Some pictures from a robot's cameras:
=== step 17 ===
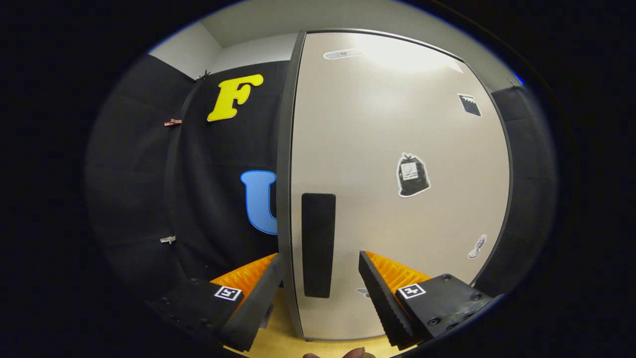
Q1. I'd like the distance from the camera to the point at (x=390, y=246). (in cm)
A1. About 16.7cm

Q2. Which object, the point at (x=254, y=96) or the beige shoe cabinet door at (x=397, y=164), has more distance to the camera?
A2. The point at (x=254, y=96)

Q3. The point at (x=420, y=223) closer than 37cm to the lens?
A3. Yes

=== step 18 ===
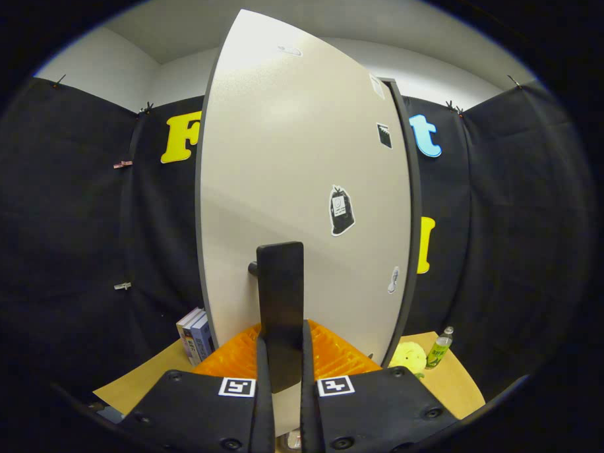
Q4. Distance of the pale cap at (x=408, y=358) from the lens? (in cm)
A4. About 56.4cm

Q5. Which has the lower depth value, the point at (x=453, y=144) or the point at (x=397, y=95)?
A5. The point at (x=397, y=95)

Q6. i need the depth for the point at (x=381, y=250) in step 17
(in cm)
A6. About 16.8cm

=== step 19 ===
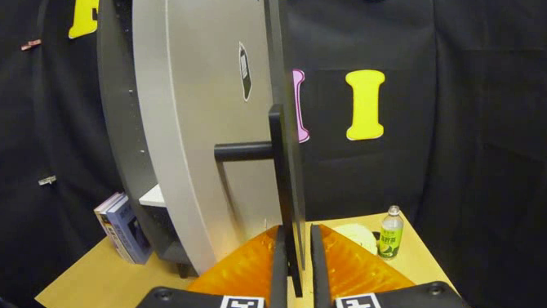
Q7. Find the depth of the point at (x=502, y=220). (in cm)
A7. About 71.6cm

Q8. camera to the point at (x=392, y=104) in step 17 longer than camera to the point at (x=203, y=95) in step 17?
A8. No

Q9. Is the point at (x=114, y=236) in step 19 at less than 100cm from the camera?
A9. Yes

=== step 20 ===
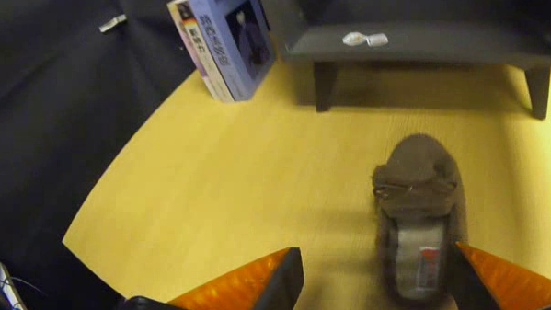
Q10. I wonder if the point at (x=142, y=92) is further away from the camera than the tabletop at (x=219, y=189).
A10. Yes

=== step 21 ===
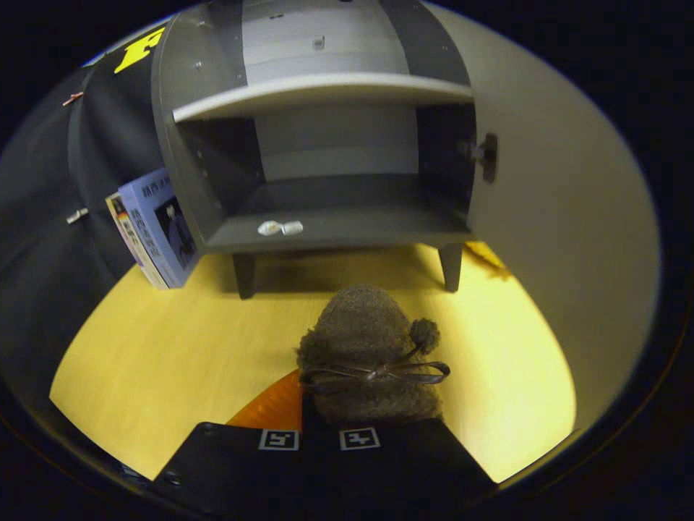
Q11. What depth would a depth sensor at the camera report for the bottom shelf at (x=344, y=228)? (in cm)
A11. About 27.8cm

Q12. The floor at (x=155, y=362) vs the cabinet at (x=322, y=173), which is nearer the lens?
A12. The floor

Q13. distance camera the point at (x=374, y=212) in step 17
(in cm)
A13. About 16.8cm

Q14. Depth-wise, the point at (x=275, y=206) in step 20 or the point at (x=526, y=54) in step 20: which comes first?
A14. The point at (x=526, y=54) in step 20

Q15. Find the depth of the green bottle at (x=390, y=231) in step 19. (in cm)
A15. About 69.9cm

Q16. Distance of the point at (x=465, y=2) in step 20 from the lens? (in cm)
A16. About 34.3cm

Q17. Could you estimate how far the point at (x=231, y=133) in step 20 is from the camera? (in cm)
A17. About 53.2cm

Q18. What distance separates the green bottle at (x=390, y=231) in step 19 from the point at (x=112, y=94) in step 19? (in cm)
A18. About 81.9cm

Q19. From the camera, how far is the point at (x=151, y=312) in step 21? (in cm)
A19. About 33.5cm

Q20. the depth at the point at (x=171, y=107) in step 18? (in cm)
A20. About 81.8cm

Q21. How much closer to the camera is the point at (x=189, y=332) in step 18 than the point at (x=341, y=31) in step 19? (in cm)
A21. 38.2cm

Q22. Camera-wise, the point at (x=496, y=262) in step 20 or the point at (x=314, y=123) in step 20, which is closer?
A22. The point at (x=496, y=262) in step 20

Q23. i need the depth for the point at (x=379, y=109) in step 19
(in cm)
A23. About 100.8cm

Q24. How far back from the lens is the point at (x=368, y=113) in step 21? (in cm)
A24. About 38.4cm

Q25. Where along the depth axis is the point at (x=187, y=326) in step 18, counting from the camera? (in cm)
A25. About 51.4cm

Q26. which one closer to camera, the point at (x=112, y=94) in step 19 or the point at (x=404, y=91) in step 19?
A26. The point at (x=112, y=94) in step 19

